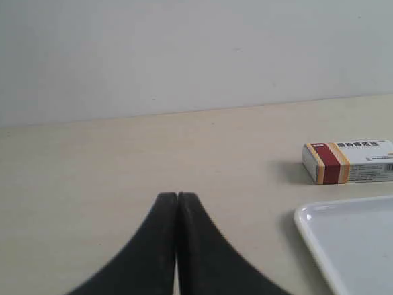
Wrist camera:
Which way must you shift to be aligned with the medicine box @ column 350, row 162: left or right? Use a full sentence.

Relative to my fingers, the medicine box @ column 350, row 162 is on my right.

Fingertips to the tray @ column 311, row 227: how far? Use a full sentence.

The Euclidean distance from the gripper fingertips to the tray @ column 311, row 227 is 0.302 meters.

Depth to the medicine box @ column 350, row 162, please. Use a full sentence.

The distance between the camera and the medicine box @ column 350, row 162 comes out to 0.430 meters.

